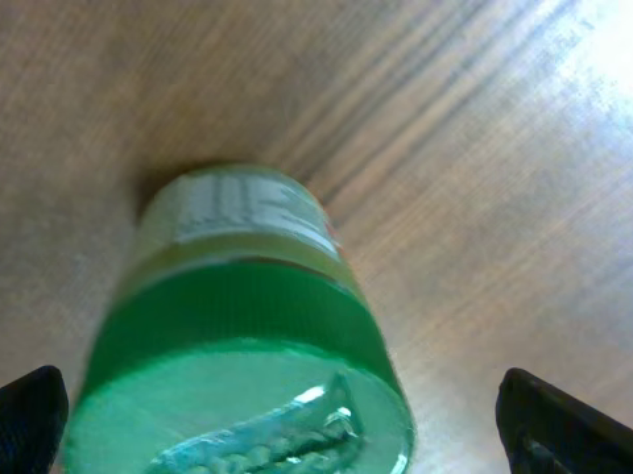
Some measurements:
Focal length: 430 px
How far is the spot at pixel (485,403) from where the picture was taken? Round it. 22 centimetres
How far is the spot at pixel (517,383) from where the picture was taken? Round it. 9 centimetres
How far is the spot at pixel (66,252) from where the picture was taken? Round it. 14 centimetres
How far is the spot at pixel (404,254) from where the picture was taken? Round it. 16 centimetres
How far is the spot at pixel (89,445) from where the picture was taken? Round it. 7 centimetres
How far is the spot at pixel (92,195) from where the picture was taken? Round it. 13 centimetres
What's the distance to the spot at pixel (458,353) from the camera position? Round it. 20 centimetres
